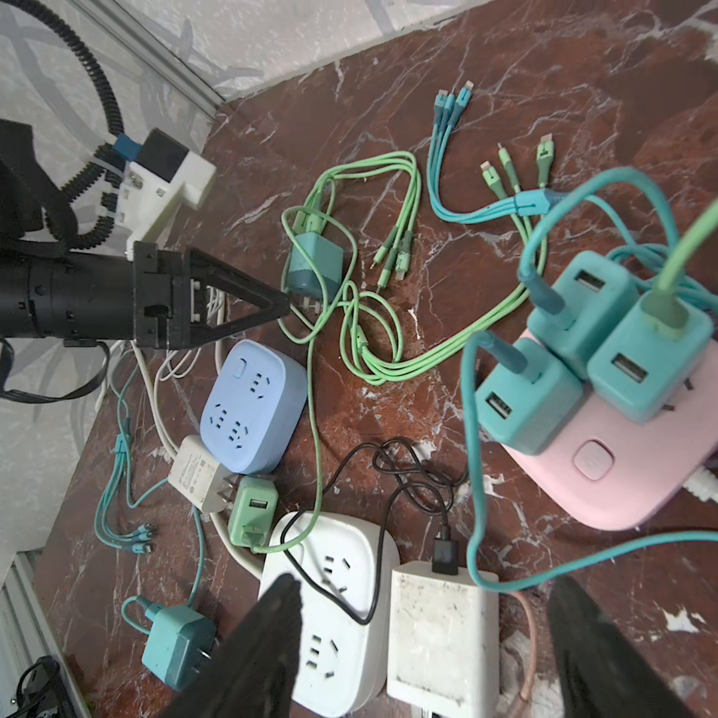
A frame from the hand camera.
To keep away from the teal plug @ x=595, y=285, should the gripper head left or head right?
left

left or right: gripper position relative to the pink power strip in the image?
left

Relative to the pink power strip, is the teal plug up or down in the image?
up

